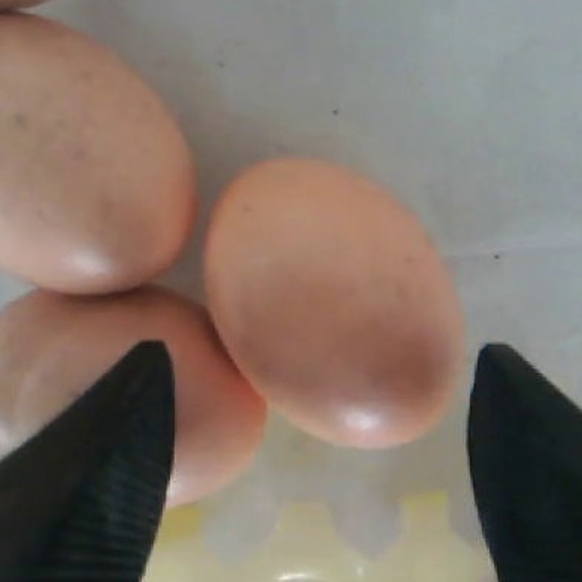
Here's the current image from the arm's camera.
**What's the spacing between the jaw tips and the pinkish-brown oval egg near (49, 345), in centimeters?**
5.0 centimeters.

